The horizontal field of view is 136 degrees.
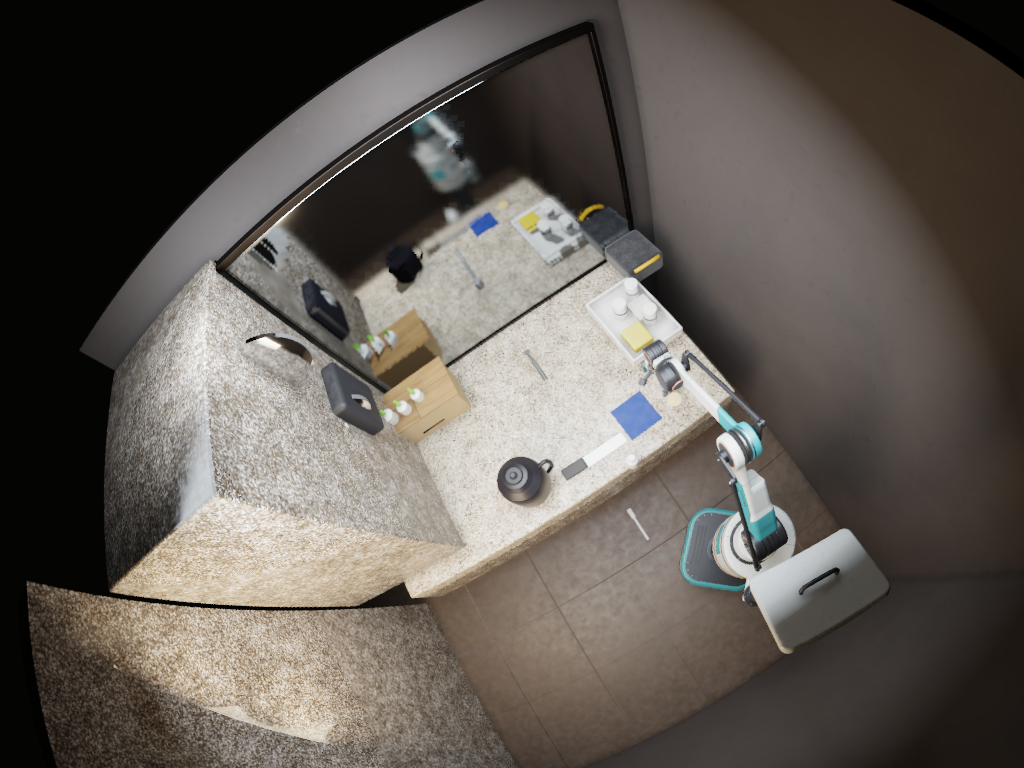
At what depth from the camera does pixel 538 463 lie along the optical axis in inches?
73.85

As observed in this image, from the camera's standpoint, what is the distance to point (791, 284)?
4.933 feet

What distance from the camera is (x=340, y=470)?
1.39 metres

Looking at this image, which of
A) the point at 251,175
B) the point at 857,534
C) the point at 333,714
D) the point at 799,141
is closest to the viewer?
the point at 799,141

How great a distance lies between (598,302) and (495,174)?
927 mm

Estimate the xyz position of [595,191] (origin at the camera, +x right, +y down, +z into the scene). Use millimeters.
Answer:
(407, -938, 1931)

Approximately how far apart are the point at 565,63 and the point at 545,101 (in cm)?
17.9

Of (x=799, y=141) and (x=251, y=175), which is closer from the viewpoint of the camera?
(x=799, y=141)

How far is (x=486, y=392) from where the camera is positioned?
7.517 feet

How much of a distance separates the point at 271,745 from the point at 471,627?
69.14 inches

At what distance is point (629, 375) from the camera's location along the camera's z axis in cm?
207.1

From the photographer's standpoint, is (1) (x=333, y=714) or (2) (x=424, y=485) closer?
(1) (x=333, y=714)

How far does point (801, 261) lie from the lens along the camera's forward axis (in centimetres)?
135.8

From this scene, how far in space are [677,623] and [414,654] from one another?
5.271 feet

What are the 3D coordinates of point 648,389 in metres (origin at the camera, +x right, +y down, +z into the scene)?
(0.659, 0.027, 2.011)

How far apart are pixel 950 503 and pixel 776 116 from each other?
1.59m

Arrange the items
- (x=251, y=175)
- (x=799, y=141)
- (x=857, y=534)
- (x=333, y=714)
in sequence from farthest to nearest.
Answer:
(x=857, y=534), (x=333, y=714), (x=251, y=175), (x=799, y=141)

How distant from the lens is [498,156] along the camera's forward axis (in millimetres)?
1553

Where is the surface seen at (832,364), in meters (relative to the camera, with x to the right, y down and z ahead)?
(1.387, -0.084, 1.506)

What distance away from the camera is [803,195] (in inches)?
44.65

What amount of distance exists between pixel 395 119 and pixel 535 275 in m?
1.14

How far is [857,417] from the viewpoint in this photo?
1.49 metres

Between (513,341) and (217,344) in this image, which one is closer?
(217,344)
